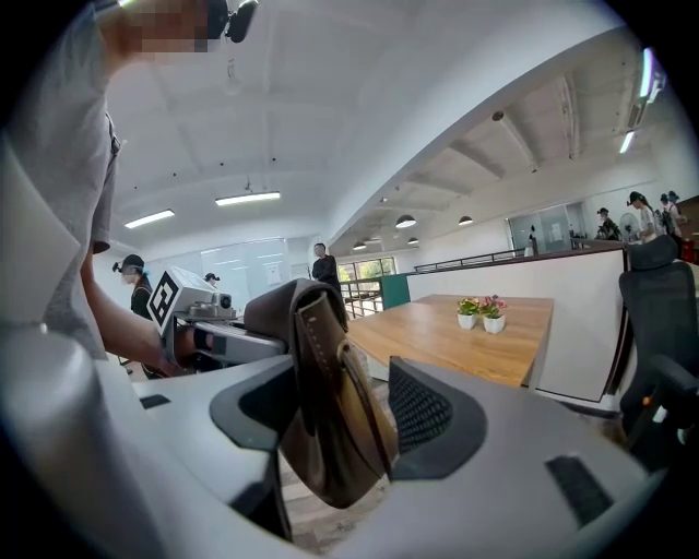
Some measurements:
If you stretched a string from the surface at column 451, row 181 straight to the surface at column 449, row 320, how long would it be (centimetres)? Roughly 543.8 cm
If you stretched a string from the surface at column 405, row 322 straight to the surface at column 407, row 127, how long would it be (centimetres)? Roughly 197.9 cm
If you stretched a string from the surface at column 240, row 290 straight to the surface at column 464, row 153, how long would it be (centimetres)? Roughly 650.0 cm
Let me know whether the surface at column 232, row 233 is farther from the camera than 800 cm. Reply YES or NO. NO
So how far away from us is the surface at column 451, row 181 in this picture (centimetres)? Roughly 430.5 cm
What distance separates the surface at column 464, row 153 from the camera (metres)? Roughly 3.074 m
